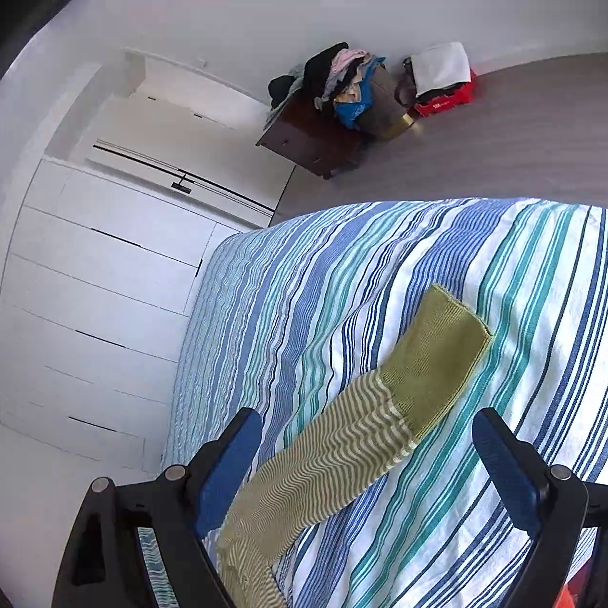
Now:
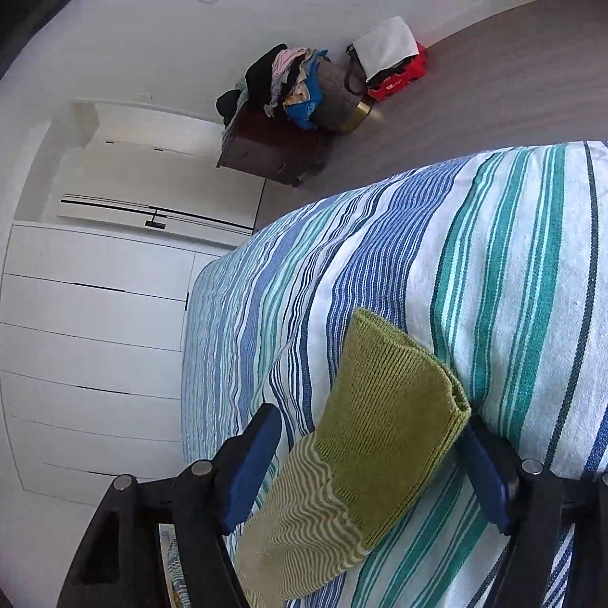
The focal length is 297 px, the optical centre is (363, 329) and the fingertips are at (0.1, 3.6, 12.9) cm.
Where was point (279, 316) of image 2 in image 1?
[352, 285]
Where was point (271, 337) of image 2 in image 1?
[340, 300]
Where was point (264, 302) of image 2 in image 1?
[332, 273]
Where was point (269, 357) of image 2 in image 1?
[335, 314]
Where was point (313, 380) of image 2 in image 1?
[386, 330]
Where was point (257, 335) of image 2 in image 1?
[319, 299]
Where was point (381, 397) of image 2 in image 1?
[440, 336]
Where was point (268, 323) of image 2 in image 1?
[337, 290]
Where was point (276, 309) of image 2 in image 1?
[349, 279]
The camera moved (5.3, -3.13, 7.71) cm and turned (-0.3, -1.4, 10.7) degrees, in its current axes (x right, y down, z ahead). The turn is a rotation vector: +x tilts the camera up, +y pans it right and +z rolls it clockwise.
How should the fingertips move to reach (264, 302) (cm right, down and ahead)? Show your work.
In image 1: (332, 273)
Lens distortion: small
Without the rotation = (332, 273) rotated by (0.3, 1.4, -10.7) degrees = (329, 278)
Parallax in x = 329 − 264 = 65 px
Pixels from centre = 329 − 363 = -34 px
Depth = (focal length × move right − pixels from centre × move ahead) / parallax = (297 × 5.3 − (-34) × 7.71) / 65 = (1574.1 − (-262.14)) / 65 = 1836.24 / 65 = 28.2 cm
Right of the camera ≈ -9.8 cm
Down from the camera ≈ -2.7 cm
Offset = (right, down, depth) − fingertips = (-9.8, -2.7, 28.2) − (0.1, 3.6, 12.9) = (-9.9, -6.3, 15.3) cm
Would closing now pinch that exact spot? no
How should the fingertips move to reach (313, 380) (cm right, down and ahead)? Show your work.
In image 1: (386, 330)
Lens distortion: small
Without the rotation = (386, 330) rotated by (0.3, 1.4, -10.7) degrees = (393, 323)
Parallax in x = 393 − 313 = 80 px
Pixels from centre = 393 − 363 = 30 px
Depth = (focal length × move right − pixels from centre × move ahead) / parallax = (297 × 5.3 − 30 × 7.71) / 80 = (1574.1 − 231.3) / 80 = 1342.8 / 80 = 16.8 cm
Right of the camera = (x − centre x) × depth / focal length = (313 − 363) × 16.8 / 297 = -2.8 cm
Down from the camera = (y − centre y) × depth / focal length = (380 − 329) × 16.8 / 297 = 2.9 cm
Offset = (right, down, depth) − fingertips = (-2.8, 2.9, 16.8) − (0.1, 3.6, 12.9) = (-2.9, -0.7, 3.9) cm
Would closing now pinch that exact spot? no
